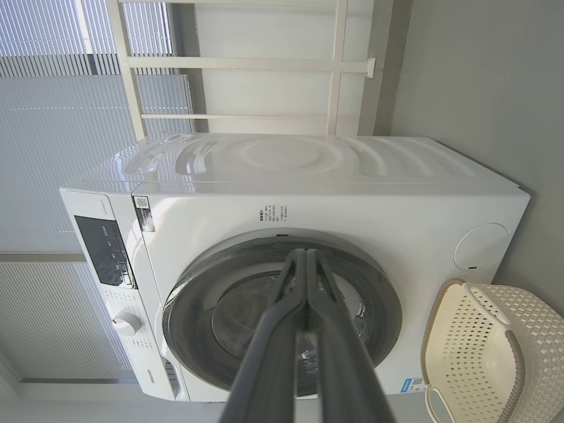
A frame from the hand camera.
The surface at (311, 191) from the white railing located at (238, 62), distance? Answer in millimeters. 839
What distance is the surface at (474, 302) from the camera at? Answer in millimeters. 421
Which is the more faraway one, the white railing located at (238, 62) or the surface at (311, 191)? white railing located at (238, 62)
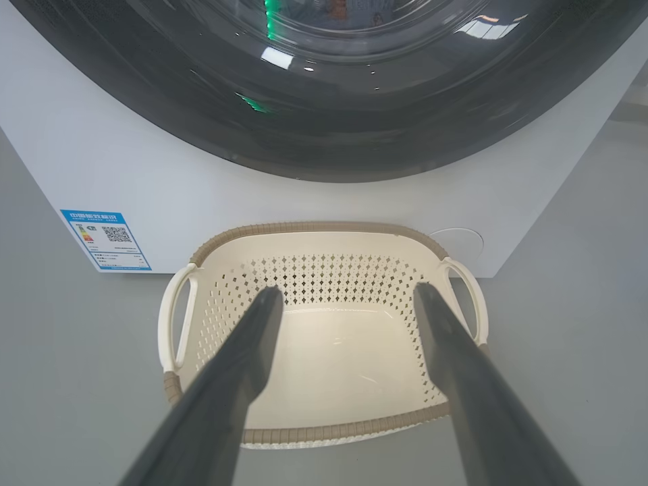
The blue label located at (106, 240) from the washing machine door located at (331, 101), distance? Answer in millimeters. 319
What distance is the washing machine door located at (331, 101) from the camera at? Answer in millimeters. 258
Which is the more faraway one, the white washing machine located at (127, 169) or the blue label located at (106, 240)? blue label
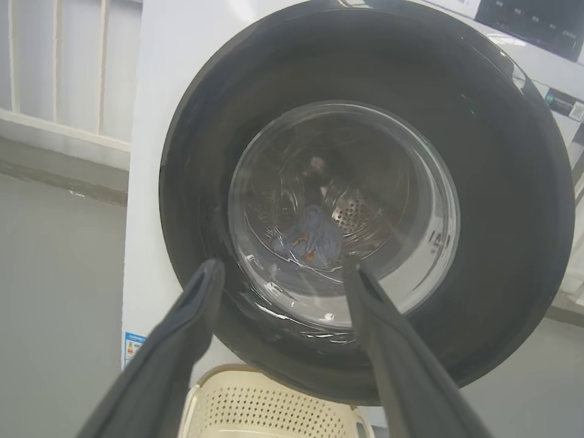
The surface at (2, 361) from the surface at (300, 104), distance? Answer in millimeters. 698
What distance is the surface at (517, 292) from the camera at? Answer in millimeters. 290
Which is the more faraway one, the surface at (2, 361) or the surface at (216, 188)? surface at (2, 361)
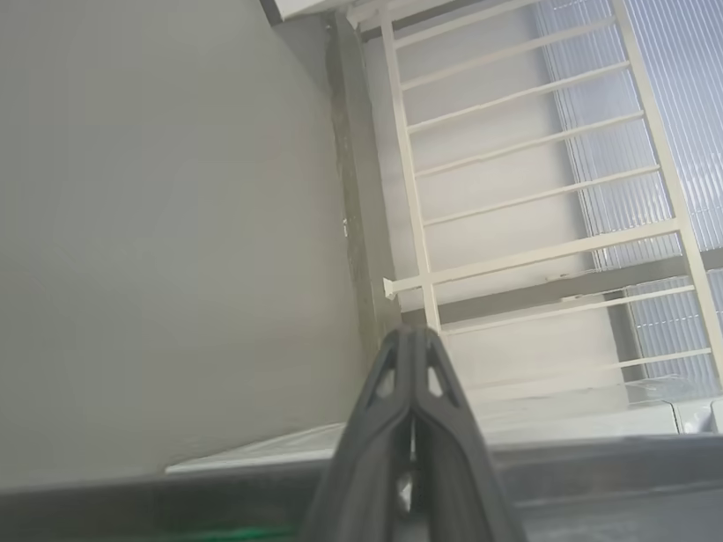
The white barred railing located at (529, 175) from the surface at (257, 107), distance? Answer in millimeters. 694
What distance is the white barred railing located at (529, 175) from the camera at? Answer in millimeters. 1068
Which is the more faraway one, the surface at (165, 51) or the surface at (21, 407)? surface at (165, 51)
